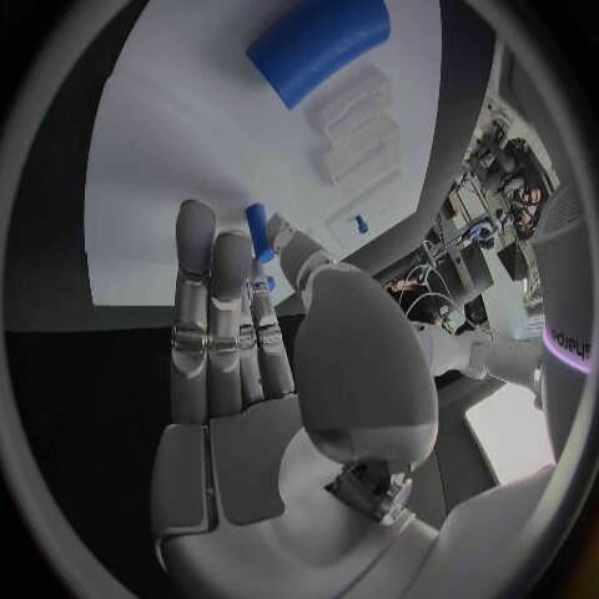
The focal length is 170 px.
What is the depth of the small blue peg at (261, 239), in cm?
12.5
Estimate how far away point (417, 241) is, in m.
0.497
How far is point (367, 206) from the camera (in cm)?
21.0
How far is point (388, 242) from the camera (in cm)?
38.9
